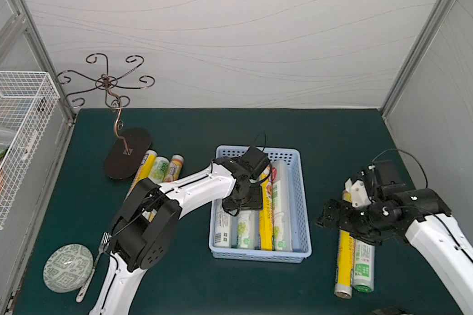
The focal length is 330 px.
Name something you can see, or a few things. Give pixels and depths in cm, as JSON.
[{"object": "brown metal hook stand", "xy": [123, 161], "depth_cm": 107.6}]
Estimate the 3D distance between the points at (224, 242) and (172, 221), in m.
0.38
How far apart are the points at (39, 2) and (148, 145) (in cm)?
51.6
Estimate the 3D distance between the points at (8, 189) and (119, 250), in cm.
24.9
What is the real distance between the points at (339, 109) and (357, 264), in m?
0.58
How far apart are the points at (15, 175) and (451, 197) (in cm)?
95.4
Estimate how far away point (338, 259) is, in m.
0.87
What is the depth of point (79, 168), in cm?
107.4
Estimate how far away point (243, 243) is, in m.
0.87
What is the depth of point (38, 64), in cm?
105.6
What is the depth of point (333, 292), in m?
0.82
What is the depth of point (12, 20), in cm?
92.0
